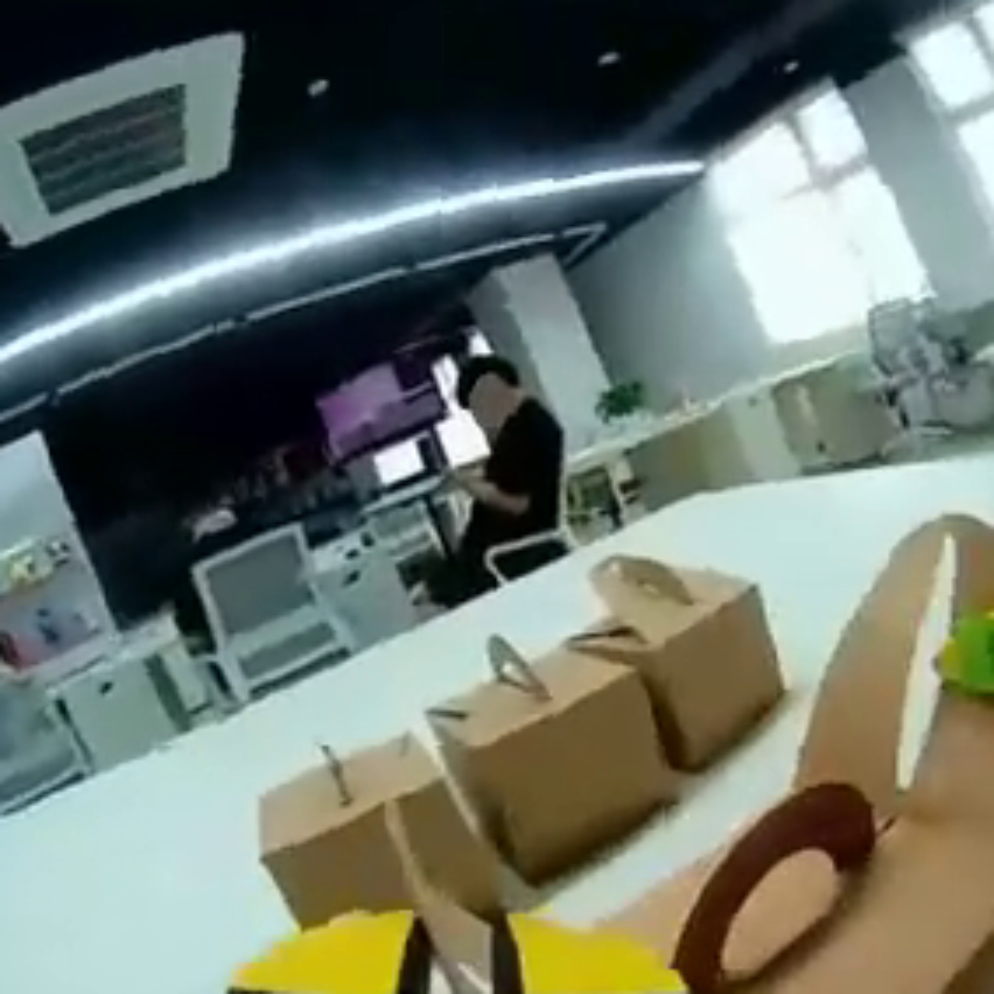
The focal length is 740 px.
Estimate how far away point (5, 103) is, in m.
1.580
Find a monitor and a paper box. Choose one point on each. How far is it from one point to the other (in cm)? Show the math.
Monitor: pixel (390, 400), depth ≈ 325.9 cm
Paper box: pixel (327, 820), depth ≈ 33.7 cm
Gap in the image plane ≈ 95.2 cm
Depth gap = 325.9 - 33.7 = 292.2 cm
Total distance = sqrt(gap in the image plane^2 + depth gap^2) = sqrt(95.2^2 + 292.2^2) = 307.3 cm
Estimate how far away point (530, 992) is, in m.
0.084
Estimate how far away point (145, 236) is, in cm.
297.7
